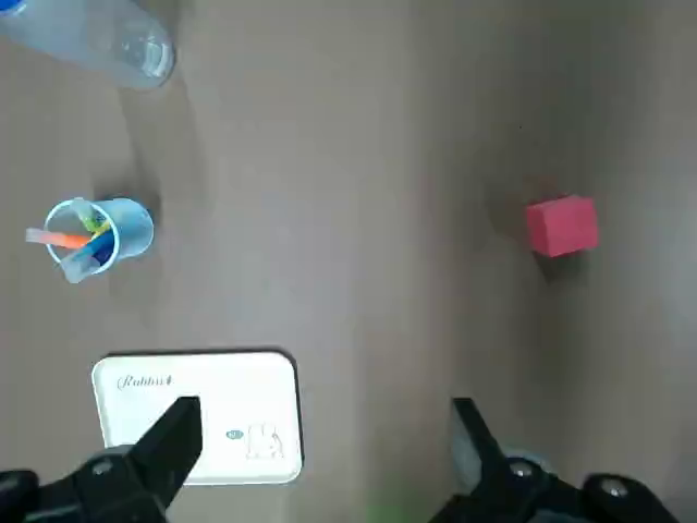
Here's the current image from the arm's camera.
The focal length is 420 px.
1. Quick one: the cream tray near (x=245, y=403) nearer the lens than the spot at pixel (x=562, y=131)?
no
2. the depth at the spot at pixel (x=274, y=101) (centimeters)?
55
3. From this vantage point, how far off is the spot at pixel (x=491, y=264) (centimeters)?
59
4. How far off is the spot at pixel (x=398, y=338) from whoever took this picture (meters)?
0.61
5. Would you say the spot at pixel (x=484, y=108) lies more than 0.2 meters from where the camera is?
yes
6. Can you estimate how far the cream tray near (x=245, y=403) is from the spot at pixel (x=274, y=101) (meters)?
0.44
